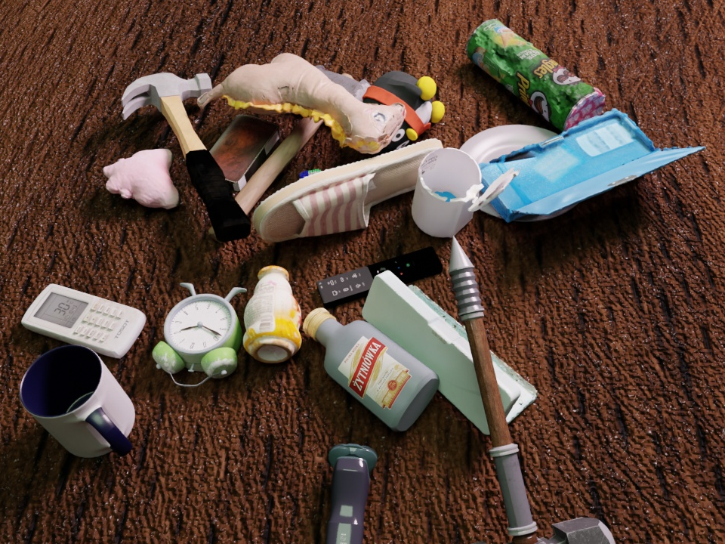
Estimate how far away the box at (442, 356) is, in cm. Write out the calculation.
Edges: (370, 288), (517, 416)
Real size across the view ~ 21.0 cm
Size in the image = sqrt((517 - 370)**2 + (416 - 288)**2) = 195 px
Focal length ~ 690 px
Depth = focal length * real size / size in the image = 690 * 21.0 / 195 = 74.3 cm
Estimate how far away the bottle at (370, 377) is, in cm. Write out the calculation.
Edges: (307, 315), (424, 409)
Real size across the view ~ 16.0 cm
Size in the image = sqrt((424 - 307)**2 + (409 - 315)**2) = 150 px
Depth = focal length * real size / size in the image = 690 * 16.0 / 150 = 73.6 cm
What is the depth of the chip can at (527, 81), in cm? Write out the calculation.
Edges: (476, 28), (601, 114)
Real size across the view ~ 21.8 cm
Size in the image = sqrt((601 - 476)**2 + (114 - 28)**2) = 152 px
Depth = focal length * real size / size in the image = 690 * 21.8 / 152 = 99.0 cm
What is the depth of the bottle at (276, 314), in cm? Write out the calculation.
Edges: (273, 265), (272, 363)
Real size across the view ~ 11.0 cm
Size in the image = sqrt((273 - 272)**2 + (363 - 265)**2) = 98 px
Depth = focal length * real size / size in the image = 690 * 11.0 / 98 = 77.4 cm
